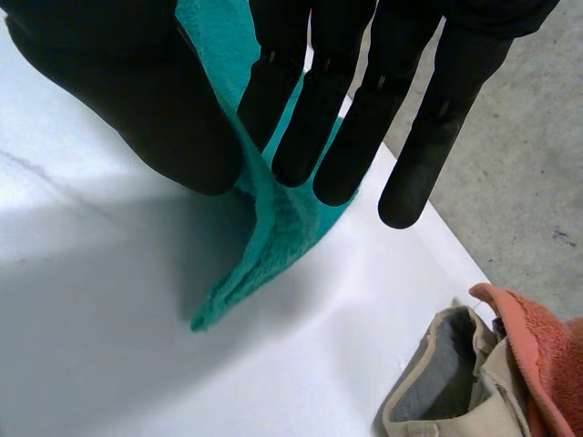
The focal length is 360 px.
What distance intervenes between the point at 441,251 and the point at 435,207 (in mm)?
148

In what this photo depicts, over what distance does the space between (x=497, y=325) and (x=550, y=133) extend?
0.335 m

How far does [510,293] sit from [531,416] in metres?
0.113

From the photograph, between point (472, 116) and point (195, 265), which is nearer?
point (195, 265)

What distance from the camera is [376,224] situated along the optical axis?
32.1cm

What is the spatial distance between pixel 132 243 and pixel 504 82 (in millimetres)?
524

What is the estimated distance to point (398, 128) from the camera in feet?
1.862

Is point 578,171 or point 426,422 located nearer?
point 426,422

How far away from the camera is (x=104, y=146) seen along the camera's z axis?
0.164 metres

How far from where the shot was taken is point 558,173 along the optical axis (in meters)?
0.459

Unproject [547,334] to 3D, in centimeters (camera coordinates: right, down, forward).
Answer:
(16.0, 7.4, 21.9)

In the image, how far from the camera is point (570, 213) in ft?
1.503

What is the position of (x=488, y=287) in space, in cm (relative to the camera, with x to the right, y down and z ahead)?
(16.0, 5.7, 28.4)

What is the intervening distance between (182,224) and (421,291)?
0.699 ft

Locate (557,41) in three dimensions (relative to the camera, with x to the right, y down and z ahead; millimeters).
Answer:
(336, -217, 443)

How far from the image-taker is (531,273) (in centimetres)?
48.9

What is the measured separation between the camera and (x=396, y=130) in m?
0.569

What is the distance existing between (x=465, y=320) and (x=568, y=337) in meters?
0.066

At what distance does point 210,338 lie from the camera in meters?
0.145

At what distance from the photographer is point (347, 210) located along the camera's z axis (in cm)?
29.7

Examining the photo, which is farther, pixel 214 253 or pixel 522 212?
pixel 522 212
